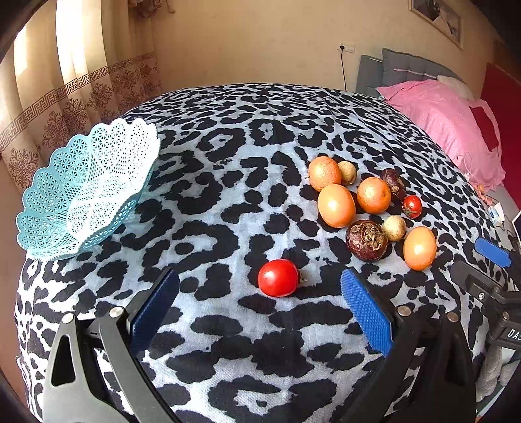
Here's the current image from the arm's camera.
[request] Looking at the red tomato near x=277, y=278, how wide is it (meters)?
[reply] 0.029 m, roughly.
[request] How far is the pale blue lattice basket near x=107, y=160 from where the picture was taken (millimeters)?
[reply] Depth: 222 mm.
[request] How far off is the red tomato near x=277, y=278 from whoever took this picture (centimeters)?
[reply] 13.0 cm from the camera.
